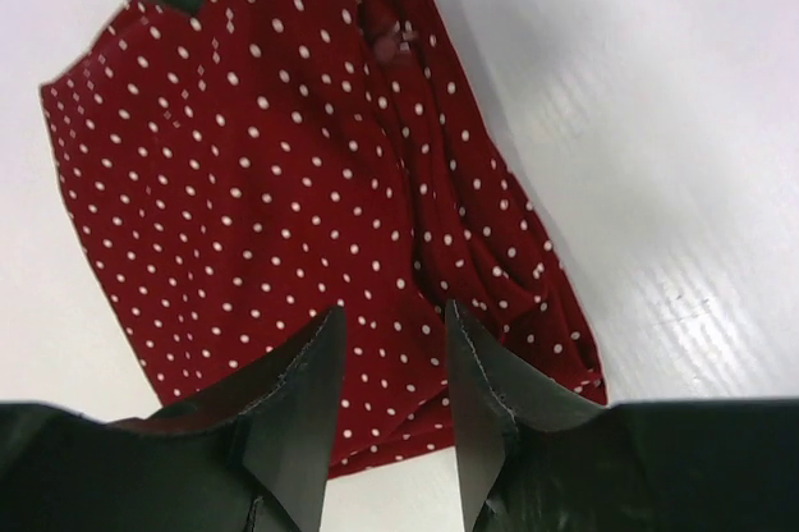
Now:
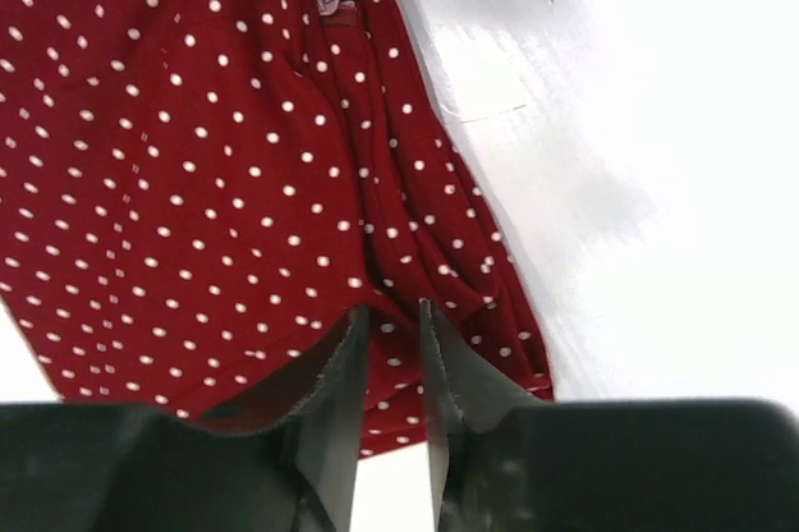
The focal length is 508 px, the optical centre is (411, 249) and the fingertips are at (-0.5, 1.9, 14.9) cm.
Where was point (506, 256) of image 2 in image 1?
[558, 263]
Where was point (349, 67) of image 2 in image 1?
[409, 101]
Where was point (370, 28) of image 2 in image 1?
[427, 67]
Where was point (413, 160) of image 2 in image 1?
[471, 179]
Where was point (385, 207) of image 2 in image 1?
[442, 219]
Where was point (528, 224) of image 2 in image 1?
[577, 236]
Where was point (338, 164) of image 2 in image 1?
[395, 185]
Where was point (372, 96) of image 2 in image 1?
[431, 125]
